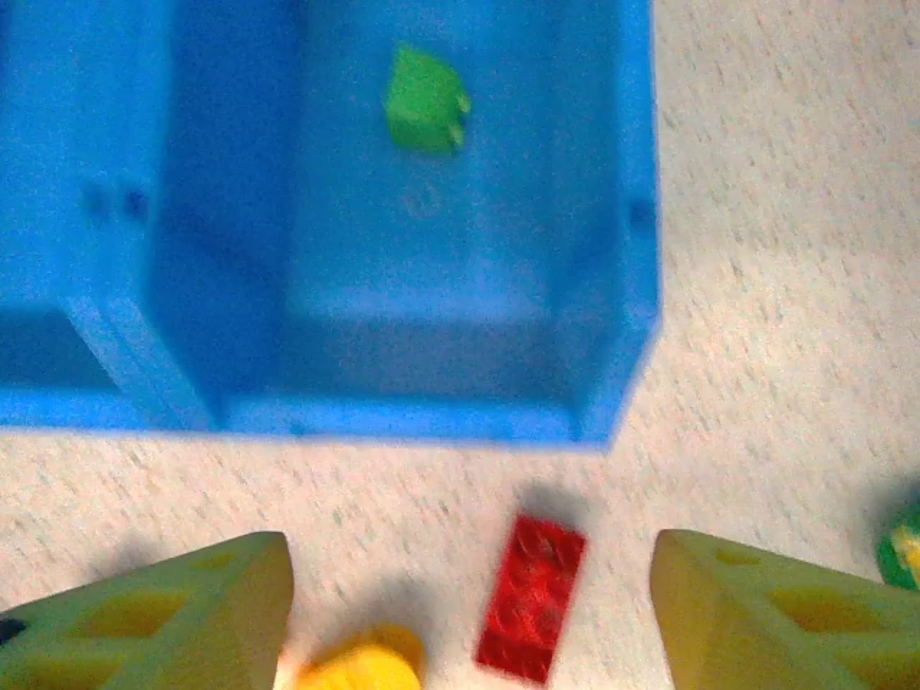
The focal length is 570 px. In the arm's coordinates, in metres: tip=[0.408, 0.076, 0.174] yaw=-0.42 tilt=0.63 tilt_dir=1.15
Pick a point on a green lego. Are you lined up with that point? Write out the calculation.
Green lego: at (429, 104)
Going straight down, the gripper lands at: (470, 489)
Offset right in the picture ≈ -0.016 m
Offset up in the picture ≈ 0.168 m
Picture right, in the arm's axes = (cos(yaw), sin(yaw)) = (cos(-0.42), sin(-0.42)) = (0.913, -0.408)
Picture up, in the arm's axes = (-sin(yaw), cos(yaw)) = (0.408, 0.913)
Move = offset right × picture right + offset up × picture up = -0.016 × (0.913, -0.408) + 0.168 × (0.408, 0.913) = (0.054, 0.160) m
New position = tip + move = (0.408, 0.076) + (0.054, 0.160) = (0.462, 0.236) m
Distance to move = √(0.054² + 0.160²) = 0.169 m
Lined up (within 0.02 m)? 0.169 ≥ 0.02, so no
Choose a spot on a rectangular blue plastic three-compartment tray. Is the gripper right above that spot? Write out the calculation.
Rectangular blue plastic three-compartment tray: at (227, 258)
Going straight down, the gripper lands at: (470, 489)
Offset right in the picture ≈ -0.087 m
Offset up in the picture ≈ 0.087 m
Picture right, in the arm's axes = (cos(yaw), sin(yaw)) = (cos(-0.42), sin(-0.42)) = (0.913, -0.408)
Picture up, in the arm's axes = (-sin(yaw), cos(yaw)) = (0.408, 0.913)
Move = offset right × picture right + offset up × picture up = -0.087 × (0.913, -0.408) + 0.087 × (0.408, 0.913) = (-0.044, 0.115) m
New position = tip + move = (0.408, 0.076) + (-0.044, 0.115) = (0.364, 0.191) m
Distance to move = √((-0.044)² + 0.115²) = 0.123 m
Lined up (within 0.02 m)? 0.123 ≥ 0.02, so no
